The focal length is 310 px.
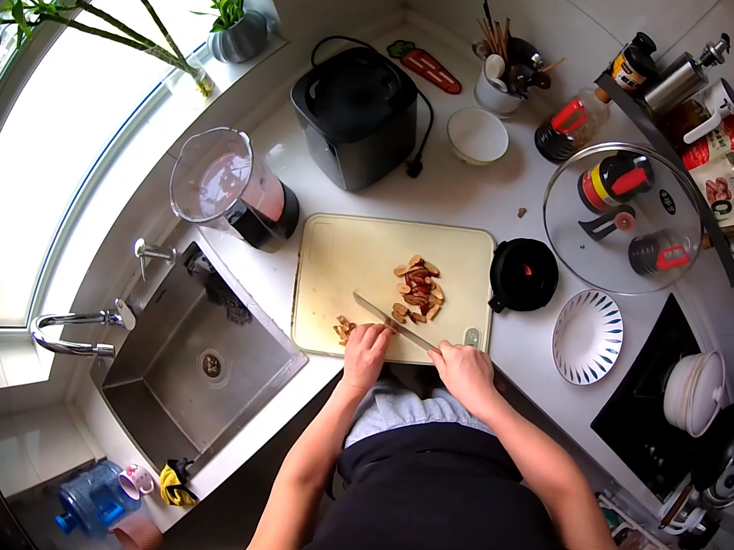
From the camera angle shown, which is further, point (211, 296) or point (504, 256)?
point (211, 296)

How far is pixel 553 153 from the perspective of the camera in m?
0.57

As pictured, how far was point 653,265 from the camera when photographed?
48.0cm

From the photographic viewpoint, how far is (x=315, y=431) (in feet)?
1.48

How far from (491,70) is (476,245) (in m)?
0.37

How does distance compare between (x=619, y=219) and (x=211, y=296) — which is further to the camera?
(x=211, y=296)

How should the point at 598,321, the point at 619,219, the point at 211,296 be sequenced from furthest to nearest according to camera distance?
the point at 211,296
the point at 598,321
the point at 619,219

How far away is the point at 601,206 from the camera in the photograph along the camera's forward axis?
0.54 metres

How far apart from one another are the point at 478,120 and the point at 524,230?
0.825 feet

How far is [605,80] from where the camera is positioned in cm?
29.8

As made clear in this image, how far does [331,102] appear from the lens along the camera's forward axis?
42.4 centimetres

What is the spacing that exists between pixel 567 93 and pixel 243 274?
0.82m

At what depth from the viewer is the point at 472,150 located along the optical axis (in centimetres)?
56.0

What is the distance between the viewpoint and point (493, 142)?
1.798ft

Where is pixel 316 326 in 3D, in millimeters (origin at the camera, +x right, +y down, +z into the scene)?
(-99, 100, 591)

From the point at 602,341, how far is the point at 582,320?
72 millimetres

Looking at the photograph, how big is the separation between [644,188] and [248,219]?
0.72m

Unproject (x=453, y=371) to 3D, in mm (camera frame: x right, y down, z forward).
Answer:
(129, 148, 438)

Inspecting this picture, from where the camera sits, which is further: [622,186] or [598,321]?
[598,321]

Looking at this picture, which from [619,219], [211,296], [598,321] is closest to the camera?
[619,219]

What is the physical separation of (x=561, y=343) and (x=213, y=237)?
0.80 m

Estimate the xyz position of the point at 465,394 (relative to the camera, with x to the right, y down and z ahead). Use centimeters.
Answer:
(14.3, 18.0, 41.8)

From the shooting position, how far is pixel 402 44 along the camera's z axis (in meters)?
0.63
